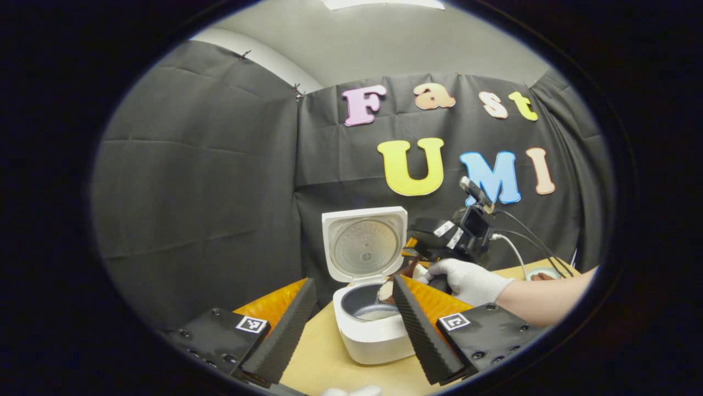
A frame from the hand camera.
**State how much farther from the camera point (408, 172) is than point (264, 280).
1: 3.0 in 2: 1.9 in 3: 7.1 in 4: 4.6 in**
3: 7.1 in

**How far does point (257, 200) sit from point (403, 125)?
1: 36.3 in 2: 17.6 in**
1: 36.3 in

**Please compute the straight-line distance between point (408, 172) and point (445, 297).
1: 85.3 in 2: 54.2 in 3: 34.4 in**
3: 34.4 in

